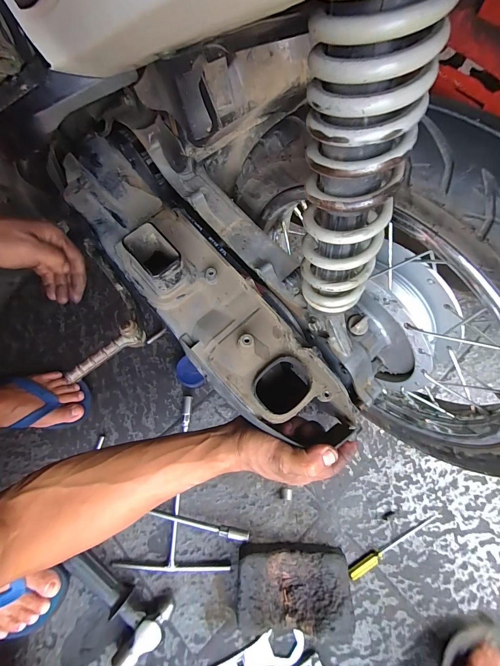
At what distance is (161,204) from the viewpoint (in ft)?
1.207

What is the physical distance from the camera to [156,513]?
0.547m

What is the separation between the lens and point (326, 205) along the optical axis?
0.608 ft

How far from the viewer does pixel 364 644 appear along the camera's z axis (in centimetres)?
50.2

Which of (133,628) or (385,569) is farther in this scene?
(385,569)

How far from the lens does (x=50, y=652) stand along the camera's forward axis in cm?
48.2

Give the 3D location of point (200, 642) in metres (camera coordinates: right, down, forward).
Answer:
(-0.076, 0.481, 0.494)

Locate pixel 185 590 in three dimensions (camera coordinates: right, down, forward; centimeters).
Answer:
(-10.6, 42.0, 51.9)

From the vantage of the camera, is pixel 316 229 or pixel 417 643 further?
pixel 417 643

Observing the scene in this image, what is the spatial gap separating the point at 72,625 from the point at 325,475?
485 mm

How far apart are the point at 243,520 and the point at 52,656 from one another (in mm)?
337

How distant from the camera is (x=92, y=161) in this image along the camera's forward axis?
0.382 meters

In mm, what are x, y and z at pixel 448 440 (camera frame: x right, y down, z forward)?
(256, 139, 411)

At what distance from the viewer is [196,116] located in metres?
0.267

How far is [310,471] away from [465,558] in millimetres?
475

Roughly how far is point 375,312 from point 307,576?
17.11 inches

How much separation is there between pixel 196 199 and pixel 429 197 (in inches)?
9.42

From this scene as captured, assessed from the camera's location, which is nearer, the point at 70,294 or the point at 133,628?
the point at 70,294

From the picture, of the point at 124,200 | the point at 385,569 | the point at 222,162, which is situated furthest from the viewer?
the point at 385,569

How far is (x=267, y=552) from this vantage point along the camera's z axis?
500 mm

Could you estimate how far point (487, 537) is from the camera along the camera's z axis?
0.565 m

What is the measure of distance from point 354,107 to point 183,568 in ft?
2.099

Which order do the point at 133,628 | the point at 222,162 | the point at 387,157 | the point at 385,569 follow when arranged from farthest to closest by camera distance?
the point at 385,569, the point at 133,628, the point at 222,162, the point at 387,157
